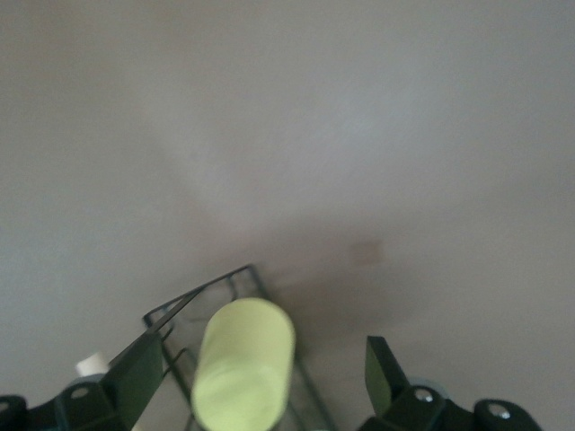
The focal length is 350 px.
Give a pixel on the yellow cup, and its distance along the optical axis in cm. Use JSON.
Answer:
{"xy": [243, 365], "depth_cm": 20.8}

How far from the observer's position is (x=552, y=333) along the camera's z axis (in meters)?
0.34

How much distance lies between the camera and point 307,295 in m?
0.36

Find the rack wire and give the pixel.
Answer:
(207, 291)

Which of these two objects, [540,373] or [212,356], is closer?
[212,356]

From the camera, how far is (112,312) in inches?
15.02

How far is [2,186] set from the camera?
0.38m

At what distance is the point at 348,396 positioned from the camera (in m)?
0.37

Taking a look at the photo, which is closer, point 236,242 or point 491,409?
point 491,409

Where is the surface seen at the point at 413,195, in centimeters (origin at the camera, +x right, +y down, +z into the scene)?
(12.1, -2.1, 34.0)

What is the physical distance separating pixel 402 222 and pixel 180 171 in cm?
23.2

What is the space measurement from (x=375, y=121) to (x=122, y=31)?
10.69 inches

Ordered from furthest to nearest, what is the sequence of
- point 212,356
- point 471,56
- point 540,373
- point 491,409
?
point 540,373 → point 471,56 → point 212,356 → point 491,409

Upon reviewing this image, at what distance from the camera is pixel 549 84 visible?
1.045ft

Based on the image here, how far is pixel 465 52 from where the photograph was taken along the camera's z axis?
12.70 inches

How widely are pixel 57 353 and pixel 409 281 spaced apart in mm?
398

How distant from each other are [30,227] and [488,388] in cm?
51.7

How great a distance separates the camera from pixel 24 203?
0.38m

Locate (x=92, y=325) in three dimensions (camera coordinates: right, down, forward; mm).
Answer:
(-221, 122, 386)
